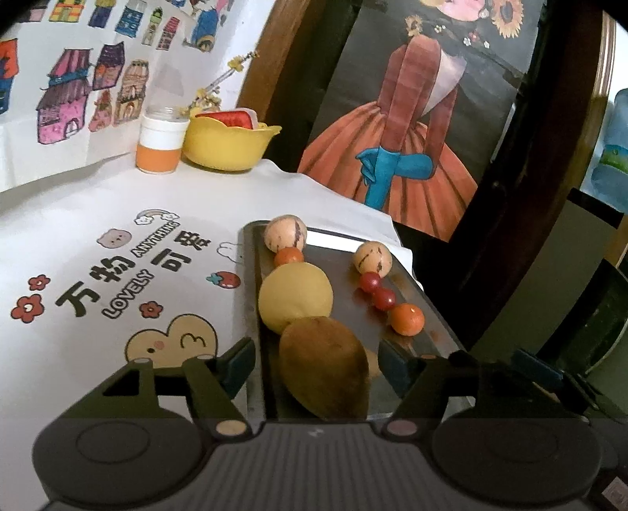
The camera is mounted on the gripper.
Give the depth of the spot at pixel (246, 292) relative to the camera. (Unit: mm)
238

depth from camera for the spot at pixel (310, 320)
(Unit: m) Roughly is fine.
0.17

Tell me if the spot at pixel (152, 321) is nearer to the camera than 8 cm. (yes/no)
No.

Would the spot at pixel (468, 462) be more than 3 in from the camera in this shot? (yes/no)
No.

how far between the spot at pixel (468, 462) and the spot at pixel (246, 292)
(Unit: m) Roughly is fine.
0.22

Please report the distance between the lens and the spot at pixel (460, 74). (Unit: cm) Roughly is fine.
68

